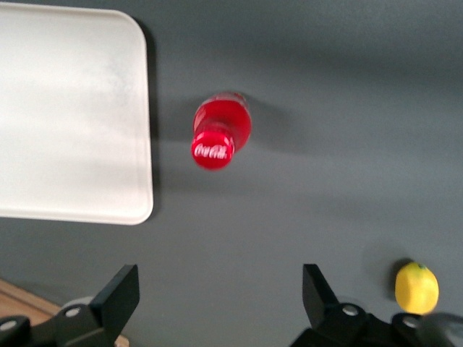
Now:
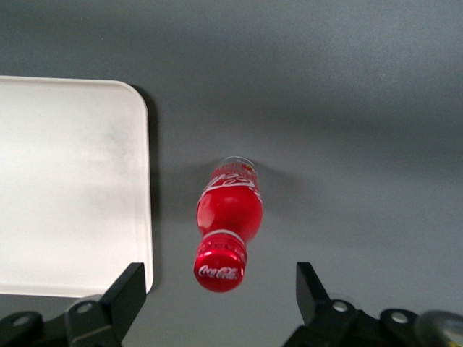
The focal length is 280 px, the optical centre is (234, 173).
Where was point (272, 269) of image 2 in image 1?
[261, 198]
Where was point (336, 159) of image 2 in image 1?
[322, 94]
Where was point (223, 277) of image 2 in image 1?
[215, 156]
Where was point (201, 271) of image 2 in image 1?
[197, 151]
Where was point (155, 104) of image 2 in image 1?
[153, 37]
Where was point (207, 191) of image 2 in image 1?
[202, 105]
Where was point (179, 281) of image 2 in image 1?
[177, 209]
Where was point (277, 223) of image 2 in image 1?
[266, 154]
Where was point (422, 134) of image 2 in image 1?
[403, 71]
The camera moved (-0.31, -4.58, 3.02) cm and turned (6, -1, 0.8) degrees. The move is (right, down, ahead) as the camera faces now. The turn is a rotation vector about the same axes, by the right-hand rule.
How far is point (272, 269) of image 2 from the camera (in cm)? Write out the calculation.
In image 1: (261, 198)
Lens distortion: small
Corrected for the turn = (261, 198) rotated by (-6, 1, -0.8) degrees = (267, 228)
Parallax in y = 228 − 269 = -41 px
Pixels from centre = 228 − 173 = 55 px
Depth = (focal length × move down − pixels from centre × move ahead) / parallax = (280 × (-4.58) − 55 × 3.02) / (-41) = (-1282.4 − 166.1) / (-41) = -1448.5 / (-41) = 35.3 cm
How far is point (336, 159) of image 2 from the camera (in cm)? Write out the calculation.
In image 1: (322, 94)
Lens distortion: small
Corrected for the turn = (322, 94) rotated by (-6, 1, -0.8) degrees = (324, 123)
Parallax in y = 123 − 159 = -36 px
Pixels from centre = 123 − 173 = -50 px
Depth = (focal length × move down − pixels from centre × move ahead) / parallax = (280 × (-4.58) − (-50) × 3.02) / (-36) = (-1282.4 − (-151)) / (-36) = -1131.4 / (-36) = 31.4 cm
